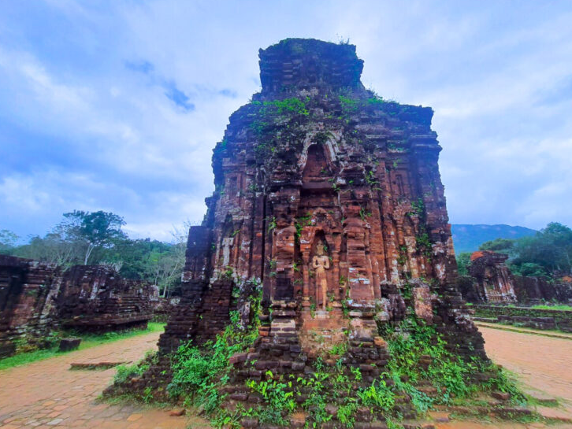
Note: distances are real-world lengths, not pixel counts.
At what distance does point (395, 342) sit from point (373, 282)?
4.51 feet

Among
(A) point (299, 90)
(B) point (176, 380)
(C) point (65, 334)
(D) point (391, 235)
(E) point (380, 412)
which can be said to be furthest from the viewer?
(C) point (65, 334)

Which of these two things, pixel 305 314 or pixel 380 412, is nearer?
pixel 380 412

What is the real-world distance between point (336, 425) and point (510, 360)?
8.44m

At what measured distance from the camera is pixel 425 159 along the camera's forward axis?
8186mm

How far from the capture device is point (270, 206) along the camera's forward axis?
24.1 feet

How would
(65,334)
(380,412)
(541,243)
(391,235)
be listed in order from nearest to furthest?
(380,412)
(391,235)
(65,334)
(541,243)

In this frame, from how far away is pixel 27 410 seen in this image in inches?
216

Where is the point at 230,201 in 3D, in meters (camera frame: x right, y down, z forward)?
(-1.75, -0.41, 8.67)

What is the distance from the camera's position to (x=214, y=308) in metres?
7.30

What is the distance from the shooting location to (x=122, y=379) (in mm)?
6034

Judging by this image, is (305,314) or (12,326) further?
(12,326)

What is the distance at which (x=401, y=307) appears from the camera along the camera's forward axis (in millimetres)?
6709

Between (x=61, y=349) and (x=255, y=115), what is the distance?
458 inches

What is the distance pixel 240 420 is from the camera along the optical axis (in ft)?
13.9

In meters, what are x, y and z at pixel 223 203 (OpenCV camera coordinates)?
(-1.98, -0.36, 8.72)

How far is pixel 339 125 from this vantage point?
748 centimetres

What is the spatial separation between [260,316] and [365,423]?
8.25ft

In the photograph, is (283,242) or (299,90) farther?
(299,90)

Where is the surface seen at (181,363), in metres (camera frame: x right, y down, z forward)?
(-2.31, 3.30, 6.16)

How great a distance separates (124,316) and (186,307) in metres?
10.4

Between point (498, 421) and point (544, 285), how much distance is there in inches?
1118

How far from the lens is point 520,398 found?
205 inches
